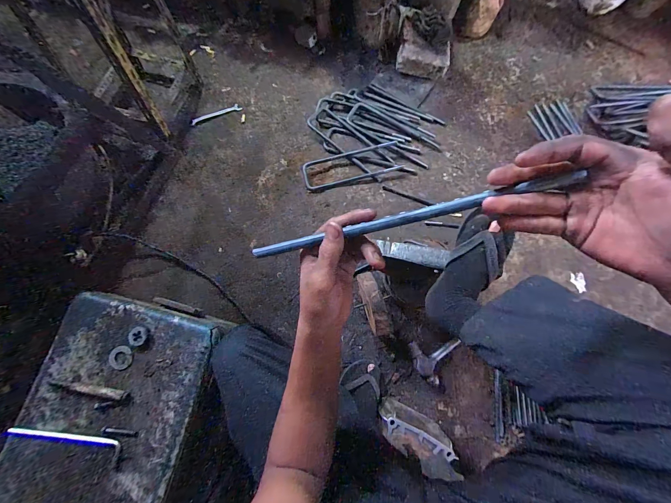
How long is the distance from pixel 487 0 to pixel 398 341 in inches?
56.52

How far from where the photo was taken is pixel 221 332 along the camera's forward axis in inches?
23.46

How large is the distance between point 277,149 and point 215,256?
47.3cm

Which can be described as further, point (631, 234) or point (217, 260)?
point (217, 260)

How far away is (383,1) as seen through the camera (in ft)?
3.519

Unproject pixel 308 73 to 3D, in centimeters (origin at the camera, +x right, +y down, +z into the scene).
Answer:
(-11.9, -77.5, 128.2)

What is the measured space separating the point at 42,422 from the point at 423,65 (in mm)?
1477

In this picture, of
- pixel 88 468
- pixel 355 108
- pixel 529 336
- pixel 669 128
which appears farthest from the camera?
pixel 355 108

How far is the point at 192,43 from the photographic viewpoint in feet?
3.948

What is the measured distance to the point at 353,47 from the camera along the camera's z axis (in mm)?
1244

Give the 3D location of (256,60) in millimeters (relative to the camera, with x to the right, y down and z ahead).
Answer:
(-343, -835, 1287)

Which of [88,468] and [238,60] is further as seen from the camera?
[238,60]

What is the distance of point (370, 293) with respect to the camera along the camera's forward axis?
82.3cm

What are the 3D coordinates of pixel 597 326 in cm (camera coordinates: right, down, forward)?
(32.1, 9.2, 36.2)

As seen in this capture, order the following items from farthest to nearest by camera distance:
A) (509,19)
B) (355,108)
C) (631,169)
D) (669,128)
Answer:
(509,19)
(355,108)
(631,169)
(669,128)

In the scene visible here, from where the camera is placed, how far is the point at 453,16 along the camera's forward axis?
121.0cm

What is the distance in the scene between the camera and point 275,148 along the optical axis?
1.150 metres

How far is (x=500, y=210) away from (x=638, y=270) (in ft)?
0.364

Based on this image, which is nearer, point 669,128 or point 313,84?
point 669,128

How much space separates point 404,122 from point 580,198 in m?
1.026

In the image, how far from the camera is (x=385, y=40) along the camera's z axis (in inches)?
46.36

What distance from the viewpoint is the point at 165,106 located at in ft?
3.665

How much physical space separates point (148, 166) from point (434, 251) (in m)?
1.045
